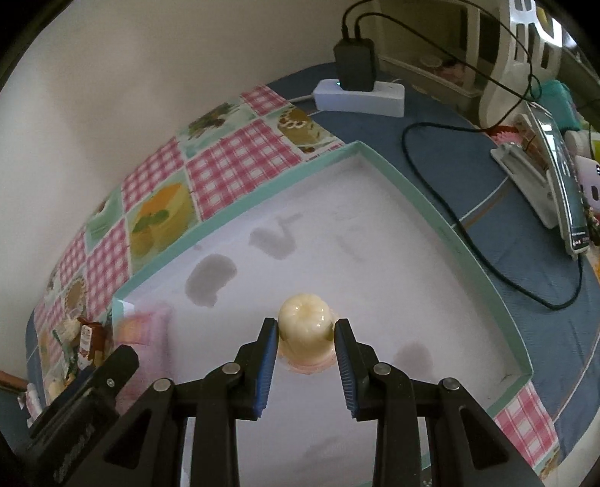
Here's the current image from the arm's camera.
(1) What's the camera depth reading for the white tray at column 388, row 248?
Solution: approximately 16.8 centimetres
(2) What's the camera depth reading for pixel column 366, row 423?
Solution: approximately 11.5 centimetres
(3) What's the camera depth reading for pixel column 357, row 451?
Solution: approximately 10.6 centimetres
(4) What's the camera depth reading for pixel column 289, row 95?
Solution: approximately 31.1 centimetres
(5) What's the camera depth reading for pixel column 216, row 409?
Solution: approximately 5.2 centimetres
